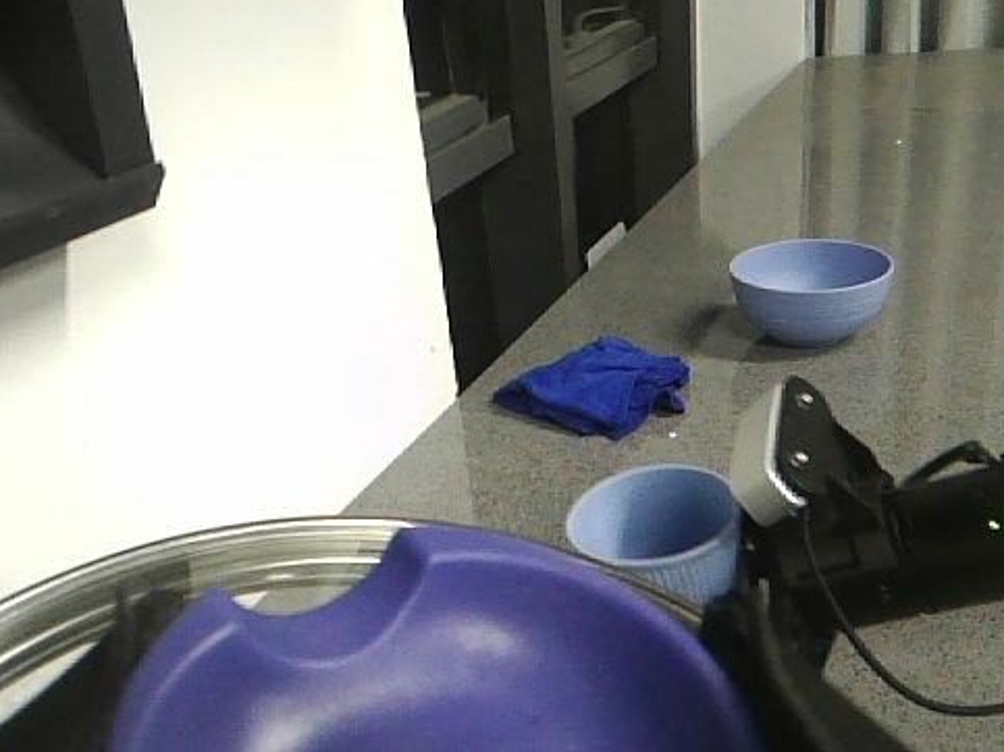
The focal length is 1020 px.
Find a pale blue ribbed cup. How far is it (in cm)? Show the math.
Pixel: (664, 520)
Opposite edges: (593, 486), (737, 555)
Span in the image = sqrt((737 - 593)^2 + (555 - 486)^2) = 160 px
Physical span ≈ 8.2 cm
Distance from the camera = focal length * physical span / span in the image = 1020 * 8.2 / 160 = 52.3 cm
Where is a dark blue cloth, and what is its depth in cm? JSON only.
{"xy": [603, 389], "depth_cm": 89.0}
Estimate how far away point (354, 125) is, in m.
0.779
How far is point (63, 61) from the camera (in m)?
0.459
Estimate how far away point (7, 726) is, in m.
0.085
